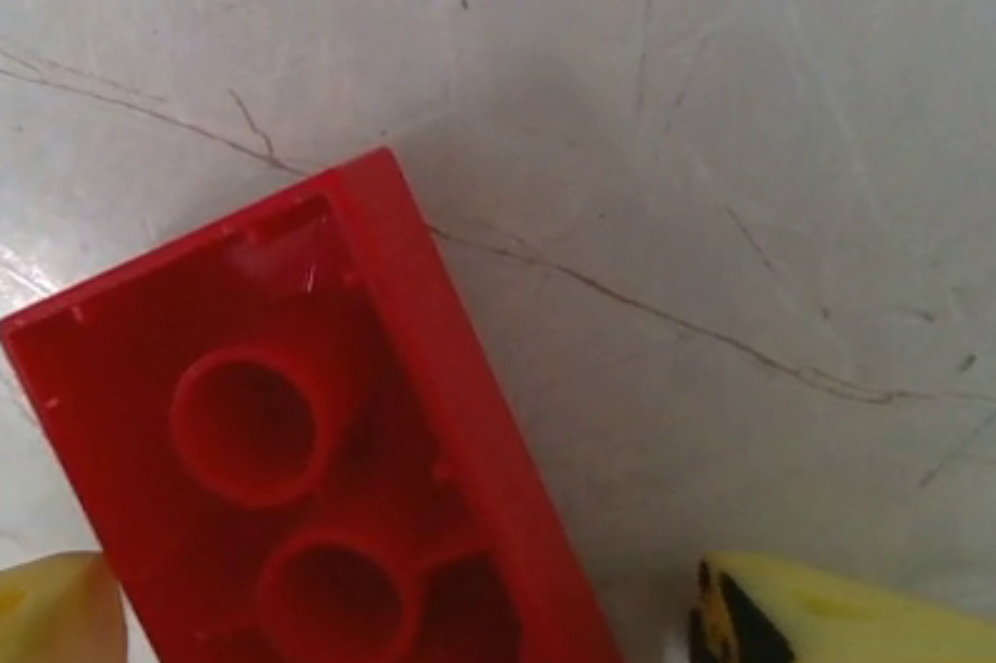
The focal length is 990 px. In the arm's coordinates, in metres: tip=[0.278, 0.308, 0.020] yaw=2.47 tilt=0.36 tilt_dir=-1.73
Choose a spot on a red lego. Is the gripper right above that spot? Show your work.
Red lego: at (279, 419)
Where the gripper would land: (406, 604)
Offset right in the picture ≈ -0.009 m
Offset up in the picture ≈ 0.021 m
Picture right, in the arm's axes = (cos(yaw), sin(yaw)) = (cos(2.47), sin(2.47)) = (-0.783, 0.622)
Picture up, in the arm's axes = (-sin(yaw), cos(yaw)) = (-0.622, -0.783)
Move = offset right × picture right + offset up × picture up = -0.009 × (-0.783, 0.622) + 0.021 × (-0.622, -0.783) = (-0.006, -0.022) m
New position = tip + move = (0.278, 0.308) + (-0.006, -0.022) = (0.272, 0.286) m
Distance to move = √((-0.006)² + (-0.022)²) = 0.023 m
Lined up (within 0.02 m)? 0.023 ≥ 0.02, so no
